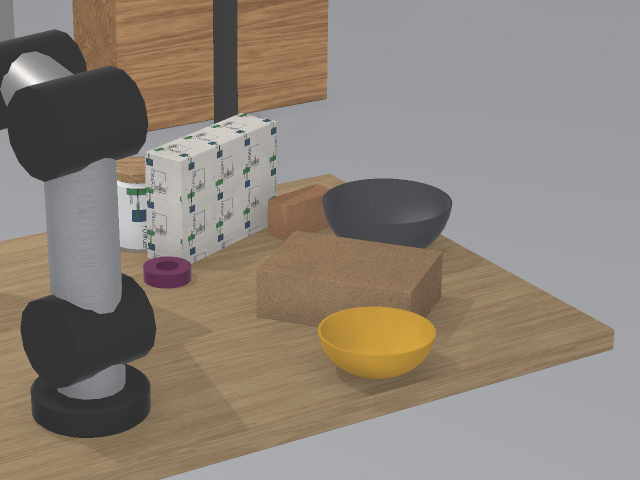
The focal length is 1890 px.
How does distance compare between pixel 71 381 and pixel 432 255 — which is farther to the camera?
pixel 432 255

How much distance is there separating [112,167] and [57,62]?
9.26 inches

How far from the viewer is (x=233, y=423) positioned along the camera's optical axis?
210.7 cm

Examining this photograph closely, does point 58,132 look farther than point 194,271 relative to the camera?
No

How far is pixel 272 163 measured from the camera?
2633mm

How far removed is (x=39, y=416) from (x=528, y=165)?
121.35 inches

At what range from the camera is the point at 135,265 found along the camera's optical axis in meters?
2.52

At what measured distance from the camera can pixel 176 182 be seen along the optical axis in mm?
2475

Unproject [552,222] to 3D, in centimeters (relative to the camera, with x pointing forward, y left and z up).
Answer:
(463.4, -57.1, 4.3)

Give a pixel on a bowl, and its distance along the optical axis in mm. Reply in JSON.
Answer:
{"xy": [388, 209], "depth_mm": 2642}

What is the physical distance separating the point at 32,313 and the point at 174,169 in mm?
461

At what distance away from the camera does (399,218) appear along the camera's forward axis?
263.6cm

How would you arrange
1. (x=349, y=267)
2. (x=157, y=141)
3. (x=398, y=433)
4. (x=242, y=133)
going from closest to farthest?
(x=349, y=267)
(x=242, y=133)
(x=398, y=433)
(x=157, y=141)

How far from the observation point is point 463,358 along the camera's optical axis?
7.446 ft

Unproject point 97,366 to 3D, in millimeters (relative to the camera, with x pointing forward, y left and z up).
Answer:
(2051, 242, -138)

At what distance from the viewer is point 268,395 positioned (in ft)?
7.13

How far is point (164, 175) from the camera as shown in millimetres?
2484

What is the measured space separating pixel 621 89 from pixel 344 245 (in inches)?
132.89
